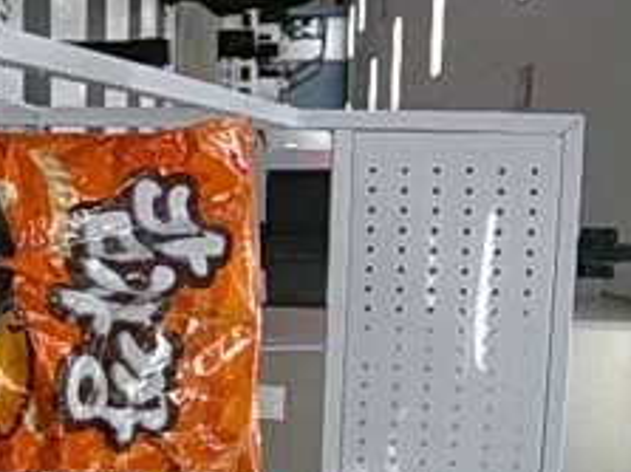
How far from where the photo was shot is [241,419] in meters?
0.252

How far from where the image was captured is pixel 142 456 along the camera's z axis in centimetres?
23.7

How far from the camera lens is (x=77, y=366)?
0.225 metres

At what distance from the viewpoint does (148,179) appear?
238 mm

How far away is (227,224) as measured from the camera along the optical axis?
24.7cm

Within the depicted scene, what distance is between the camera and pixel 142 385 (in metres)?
0.235

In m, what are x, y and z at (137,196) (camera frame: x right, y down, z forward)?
(-0.071, -0.016, 0.236)

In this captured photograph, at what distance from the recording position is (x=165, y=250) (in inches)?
9.35

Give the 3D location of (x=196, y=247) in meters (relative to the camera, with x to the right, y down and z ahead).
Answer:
(-0.048, 0.005, 0.242)

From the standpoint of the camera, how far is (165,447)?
0.240 metres

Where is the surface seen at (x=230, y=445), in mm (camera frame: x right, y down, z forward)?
(-36, 87, 250)

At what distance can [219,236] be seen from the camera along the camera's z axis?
0.245m
